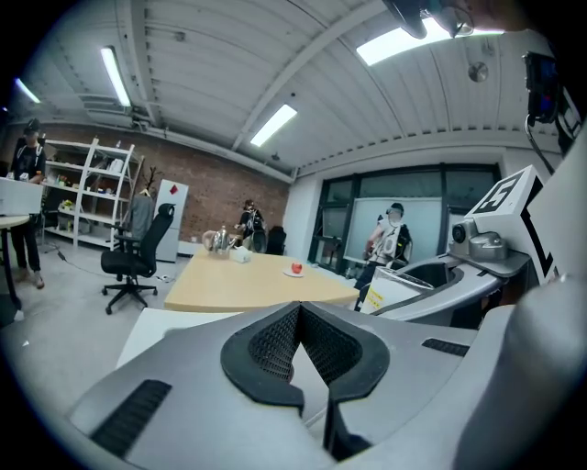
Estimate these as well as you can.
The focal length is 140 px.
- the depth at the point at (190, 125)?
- 2.08 meters.
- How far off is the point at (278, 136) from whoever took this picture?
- 2.42 meters.
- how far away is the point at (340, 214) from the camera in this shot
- 3.08 meters.
